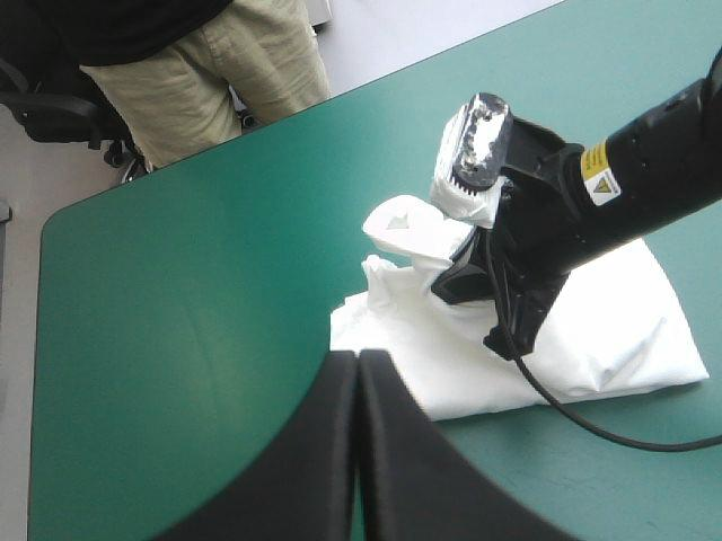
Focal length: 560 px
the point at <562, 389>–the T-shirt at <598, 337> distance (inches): 2.1
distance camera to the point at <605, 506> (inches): 15.8
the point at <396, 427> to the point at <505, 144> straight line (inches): 10.5
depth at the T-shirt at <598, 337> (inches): 17.9
